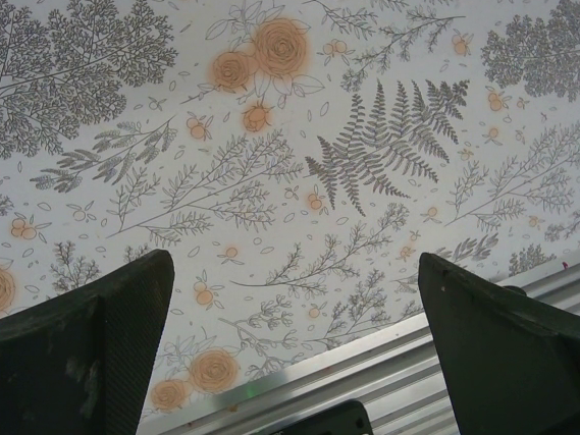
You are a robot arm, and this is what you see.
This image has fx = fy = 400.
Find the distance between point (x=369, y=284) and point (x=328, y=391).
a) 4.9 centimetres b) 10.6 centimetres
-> b) 10.6 centimetres
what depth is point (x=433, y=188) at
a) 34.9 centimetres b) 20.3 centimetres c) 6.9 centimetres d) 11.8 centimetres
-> a) 34.9 centimetres
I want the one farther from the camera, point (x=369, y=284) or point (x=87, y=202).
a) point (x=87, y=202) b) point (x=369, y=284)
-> b) point (x=369, y=284)
